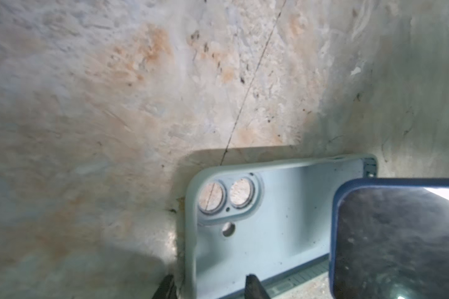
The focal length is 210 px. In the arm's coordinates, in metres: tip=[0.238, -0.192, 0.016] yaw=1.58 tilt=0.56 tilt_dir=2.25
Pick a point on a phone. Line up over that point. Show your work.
Phone: at (421, 247)
Going straight down, the gripper lands at: (201, 276)
Error right in the picture ≈ 0.079 m
Error up in the picture ≈ 0.019 m
Picture right, in the arm's axes = (cos(yaw), sin(yaw)) = (cos(1.58), sin(1.58)) = (-0.009, 1.000)
Picture up, in the arm's axes = (-sin(yaw), cos(yaw)) = (-1.000, -0.009)
Move = error right * picture right + error up * picture up = 0.079 * (-0.009, 1.000) + 0.019 * (-1.000, -0.009) = (-0.020, 0.079) m
Goal = tip + move = (0.238, -0.192) + (-0.020, 0.079) = (0.218, -0.113) m
Length of the move = sqrt((-0.020)^2 + 0.079^2) = 0.081 m
Already lined up (within 0.02 m)? 0.081 >= 0.02, so no
